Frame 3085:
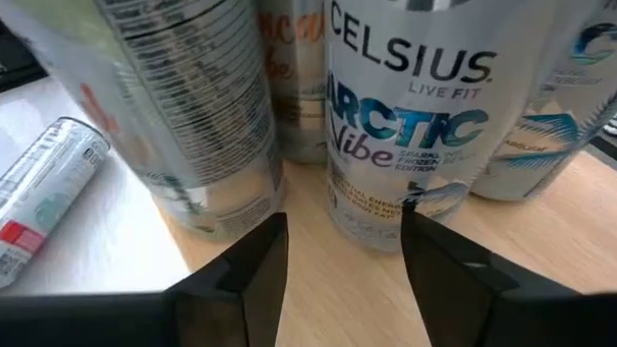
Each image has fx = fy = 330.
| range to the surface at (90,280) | 0.29 m |
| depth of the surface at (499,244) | 0.14 m |
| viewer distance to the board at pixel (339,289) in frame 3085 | 0.14 m |
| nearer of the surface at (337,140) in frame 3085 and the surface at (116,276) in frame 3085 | the surface at (337,140) in frame 3085 |
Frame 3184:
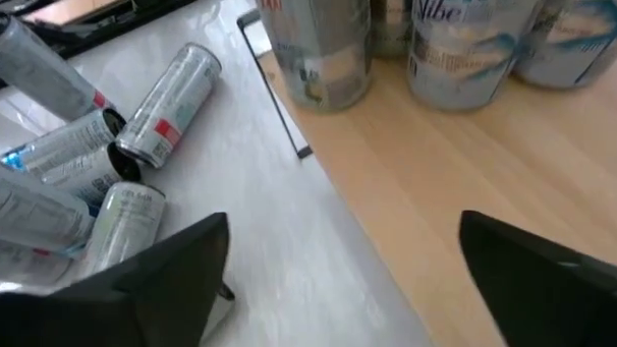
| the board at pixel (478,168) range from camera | 0.17 m |
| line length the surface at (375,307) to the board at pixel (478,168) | 0.17 m |
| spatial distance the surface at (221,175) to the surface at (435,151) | 0.27 m |
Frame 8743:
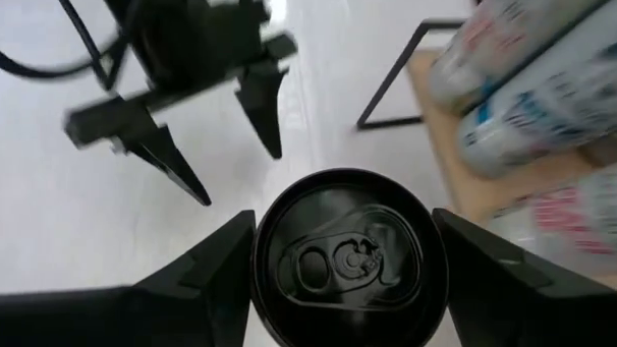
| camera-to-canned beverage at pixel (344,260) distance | 0.09 m |
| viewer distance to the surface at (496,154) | 0.23 m |
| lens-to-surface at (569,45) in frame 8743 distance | 0.17 m |
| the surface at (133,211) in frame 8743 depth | 0.35 m |
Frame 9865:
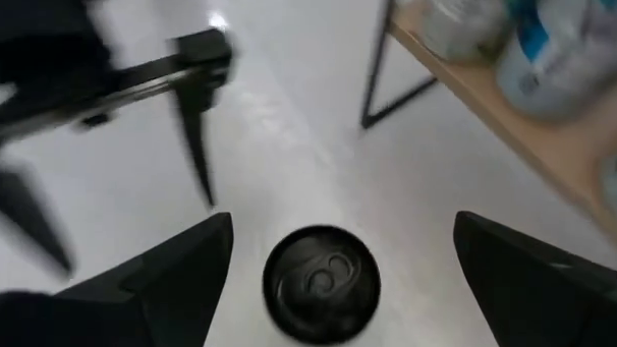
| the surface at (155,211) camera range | 0.34 m |
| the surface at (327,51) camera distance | 0.41 m |
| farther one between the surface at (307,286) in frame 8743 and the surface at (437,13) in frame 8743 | the surface at (437,13) in frame 8743 |
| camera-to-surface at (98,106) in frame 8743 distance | 0.19 m |
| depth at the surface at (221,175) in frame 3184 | 0.39 m |
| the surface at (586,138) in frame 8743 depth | 0.19 m |
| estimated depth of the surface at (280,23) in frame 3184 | 0.16 m |
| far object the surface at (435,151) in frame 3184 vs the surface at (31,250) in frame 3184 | the surface at (31,250) in frame 3184 |
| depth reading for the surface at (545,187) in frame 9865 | 0.33 m |
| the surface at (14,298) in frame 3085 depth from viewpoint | 0.04 m |
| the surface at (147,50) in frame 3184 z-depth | 0.52 m |
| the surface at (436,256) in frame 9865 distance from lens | 0.31 m |
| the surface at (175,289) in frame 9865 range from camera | 0.07 m |
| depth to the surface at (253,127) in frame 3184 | 0.41 m |
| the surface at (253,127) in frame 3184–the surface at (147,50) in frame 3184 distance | 0.26 m |
